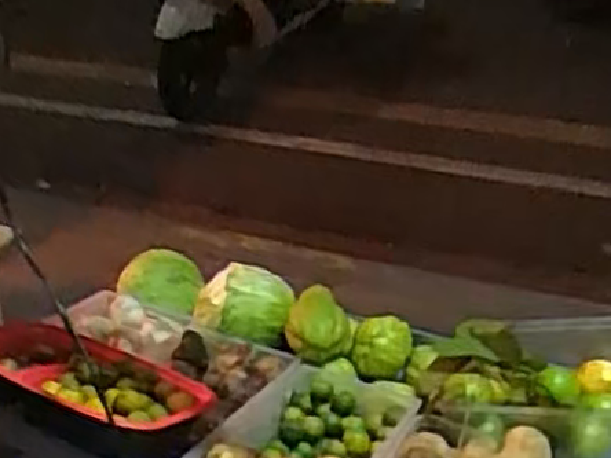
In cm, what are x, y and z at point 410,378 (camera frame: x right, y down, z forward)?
(10.3, 14.8, 98.3)

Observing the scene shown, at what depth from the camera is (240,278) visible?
1025mm

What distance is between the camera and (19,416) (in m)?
0.78

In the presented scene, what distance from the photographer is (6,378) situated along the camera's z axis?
75.7 centimetres

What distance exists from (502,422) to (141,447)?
1.129 ft

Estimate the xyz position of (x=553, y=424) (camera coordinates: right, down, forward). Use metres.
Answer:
(0.214, 0.171, 0.881)

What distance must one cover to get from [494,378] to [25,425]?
17.24 inches

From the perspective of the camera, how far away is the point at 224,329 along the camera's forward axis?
1009 mm

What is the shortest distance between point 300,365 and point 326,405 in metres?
0.05

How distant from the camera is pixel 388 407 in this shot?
938 mm

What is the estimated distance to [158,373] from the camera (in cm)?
84.7

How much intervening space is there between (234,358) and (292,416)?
3.39 inches

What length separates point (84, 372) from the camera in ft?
2.61

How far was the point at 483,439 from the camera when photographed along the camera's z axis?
0.88 meters

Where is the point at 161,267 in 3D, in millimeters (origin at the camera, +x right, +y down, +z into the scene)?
(-159, 43, 1080)

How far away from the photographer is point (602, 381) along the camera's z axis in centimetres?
95.2

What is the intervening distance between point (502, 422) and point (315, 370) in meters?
0.18
